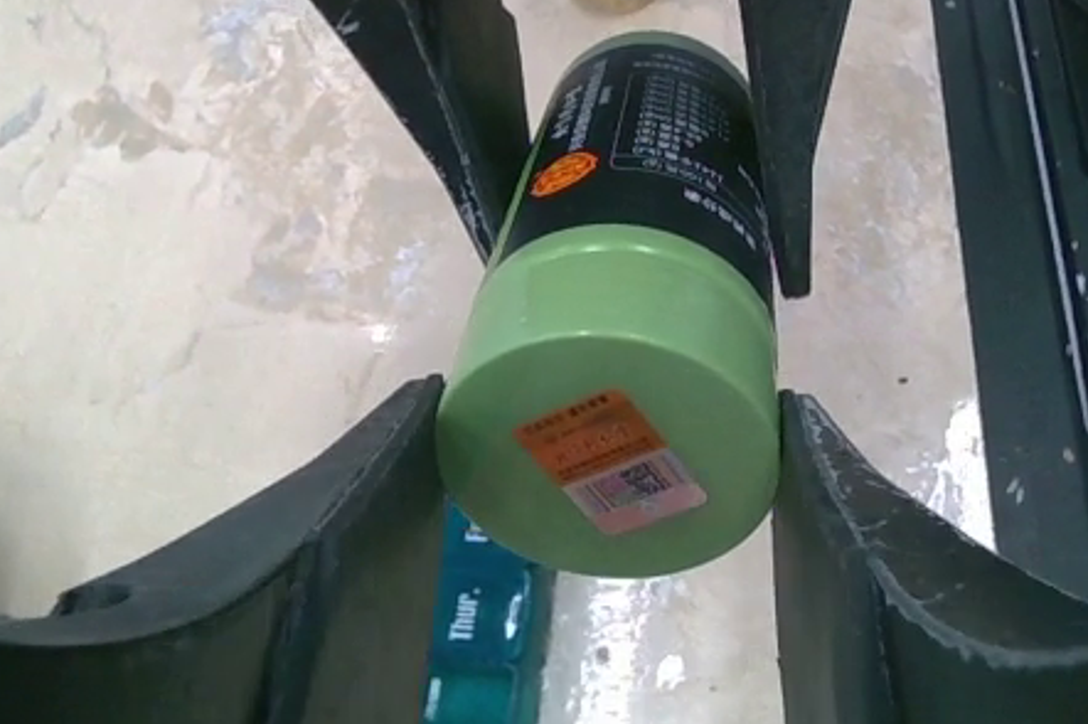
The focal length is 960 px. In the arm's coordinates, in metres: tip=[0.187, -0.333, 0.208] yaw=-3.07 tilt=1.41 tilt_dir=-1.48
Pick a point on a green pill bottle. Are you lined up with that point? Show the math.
Green pill bottle: pixel (609, 422)
Spot straight below the gripper: (612, 417)
Error right in the image ~ 0.002 m
Error up in the image ~ -0.008 m
Image right, in the arm's axes = (cos(yaw), sin(yaw)) = (cos(-3.07), sin(-3.07)) = (-0.997, -0.072)
Image up, in the arm's axes = (-sin(yaw), cos(yaw)) = (0.072, -0.997)
Move = error right * image right + error up * image up = 0.002 * (-0.997, -0.072) + (-0.008) * (0.072, -0.997) = (-0.003, 0.008) m
Goal = tip + move = (0.187, -0.333) + (-0.003, 0.008) = (0.184, -0.325) m
Length of the move = sqrt((-0.003)**2 + 0.008**2) = 0.009 m
Lined up (within 0.02 m)? 0.009 < 0.02, so yes
